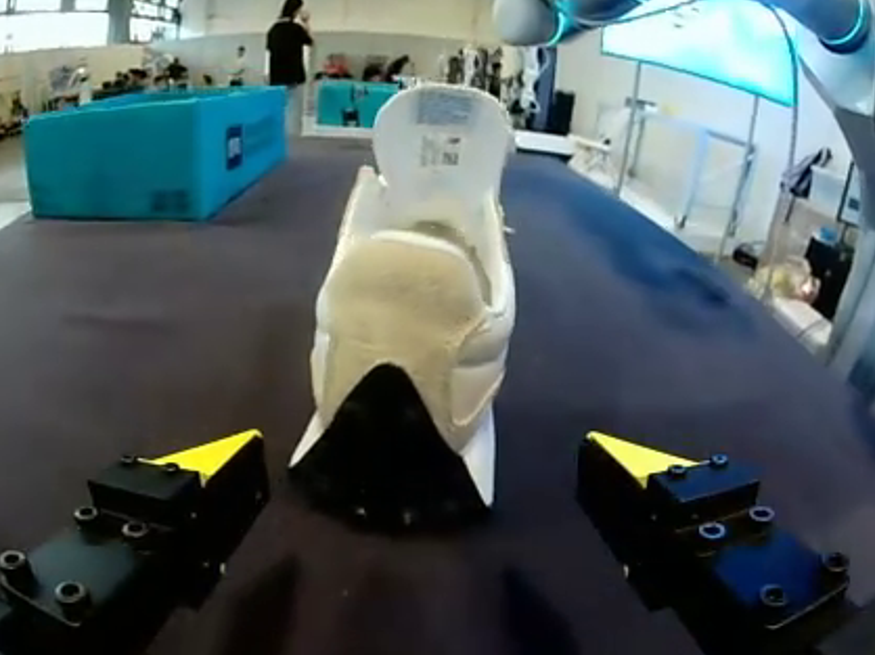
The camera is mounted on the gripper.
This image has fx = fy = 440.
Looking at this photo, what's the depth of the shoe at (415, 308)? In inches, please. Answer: 5.4
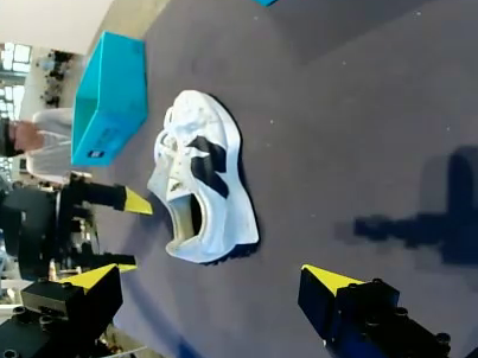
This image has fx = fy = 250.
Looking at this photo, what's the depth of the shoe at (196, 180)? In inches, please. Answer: 12.7
